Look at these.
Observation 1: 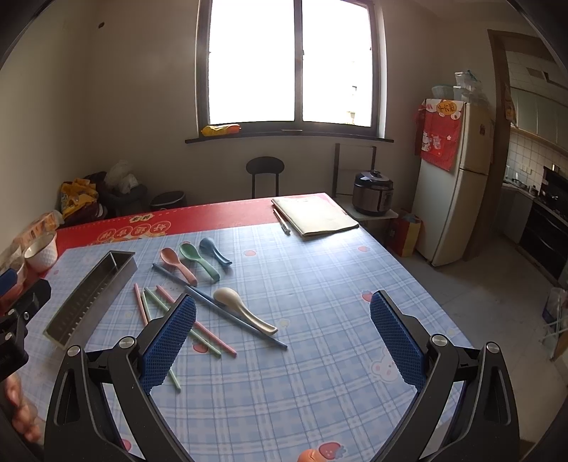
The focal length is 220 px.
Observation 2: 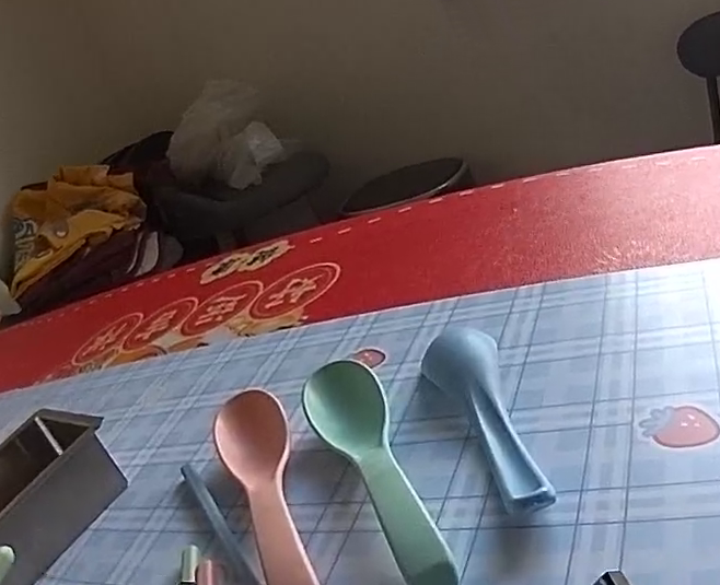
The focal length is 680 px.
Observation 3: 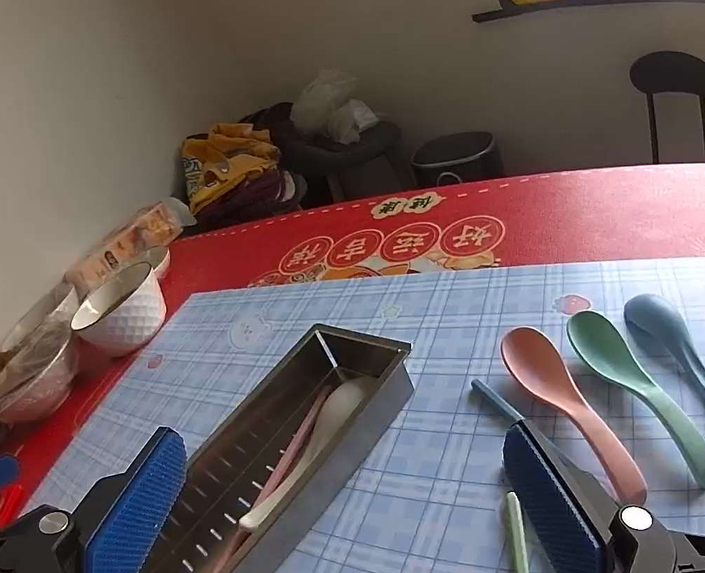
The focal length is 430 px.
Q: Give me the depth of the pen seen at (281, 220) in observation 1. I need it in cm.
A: 61.5 centimetres.
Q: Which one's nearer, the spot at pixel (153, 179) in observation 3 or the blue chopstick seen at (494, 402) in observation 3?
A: The blue chopstick seen at (494, 402) in observation 3.
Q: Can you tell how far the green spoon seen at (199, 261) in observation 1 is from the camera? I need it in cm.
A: 43.6 centimetres.
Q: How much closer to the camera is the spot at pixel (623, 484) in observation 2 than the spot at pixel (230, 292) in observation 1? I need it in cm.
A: 15.2 centimetres.
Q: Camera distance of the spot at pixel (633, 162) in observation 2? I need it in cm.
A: 49.5 centimetres.
